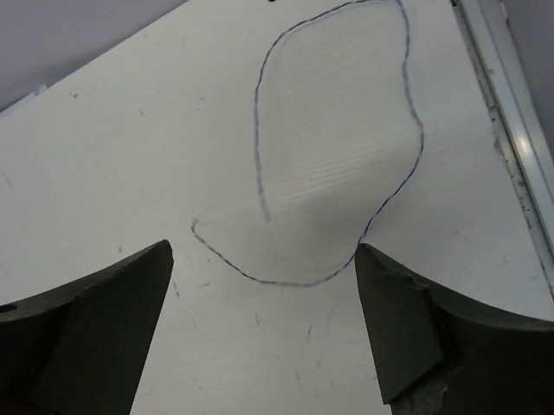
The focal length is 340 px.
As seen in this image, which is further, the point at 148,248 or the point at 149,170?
the point at 149,170

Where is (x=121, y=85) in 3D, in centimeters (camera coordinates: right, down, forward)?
(-14.6, -11.9, 31.4)

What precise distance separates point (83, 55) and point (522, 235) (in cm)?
39.4

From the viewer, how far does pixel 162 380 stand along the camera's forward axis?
0.32 metres

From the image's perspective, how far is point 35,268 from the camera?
369 millimetres

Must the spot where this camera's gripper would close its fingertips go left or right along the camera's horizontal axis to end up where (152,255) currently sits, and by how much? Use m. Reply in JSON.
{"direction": "left", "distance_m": 0.040}

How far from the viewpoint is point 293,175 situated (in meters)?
0.27

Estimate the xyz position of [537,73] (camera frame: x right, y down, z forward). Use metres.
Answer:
(0.169, -0.090, 0.217)

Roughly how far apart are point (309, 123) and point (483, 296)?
0.17 meters

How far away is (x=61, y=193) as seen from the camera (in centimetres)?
34.8

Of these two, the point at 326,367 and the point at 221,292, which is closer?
the point at 326,367

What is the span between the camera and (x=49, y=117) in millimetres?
346

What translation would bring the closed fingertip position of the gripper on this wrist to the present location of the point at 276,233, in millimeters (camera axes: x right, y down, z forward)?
(6, 0, 126)

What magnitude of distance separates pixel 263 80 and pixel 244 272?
0.518ft

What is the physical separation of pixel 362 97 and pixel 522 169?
11.7 cm

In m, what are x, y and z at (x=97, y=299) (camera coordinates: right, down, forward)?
(-0.047, 0.023, 0.087)

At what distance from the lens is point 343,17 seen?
0.25 m

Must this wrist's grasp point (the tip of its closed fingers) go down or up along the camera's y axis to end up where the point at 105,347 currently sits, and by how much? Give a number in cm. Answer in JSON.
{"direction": "down", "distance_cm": 2.0}

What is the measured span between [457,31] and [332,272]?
0.19 meters

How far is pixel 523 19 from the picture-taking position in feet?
0.71

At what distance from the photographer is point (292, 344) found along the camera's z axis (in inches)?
10.92

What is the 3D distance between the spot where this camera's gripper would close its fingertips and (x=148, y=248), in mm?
47

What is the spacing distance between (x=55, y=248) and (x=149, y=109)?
0.18 metres

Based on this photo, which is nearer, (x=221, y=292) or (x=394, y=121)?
(x=394, y=121)

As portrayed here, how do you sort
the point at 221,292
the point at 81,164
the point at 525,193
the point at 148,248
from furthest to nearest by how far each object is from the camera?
the point at 81,164 > the point at 221,292 > the point at 525,193 > the point at 148,248

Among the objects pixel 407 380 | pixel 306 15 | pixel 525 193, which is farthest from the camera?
pixel 306 15

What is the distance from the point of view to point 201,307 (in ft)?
0.99
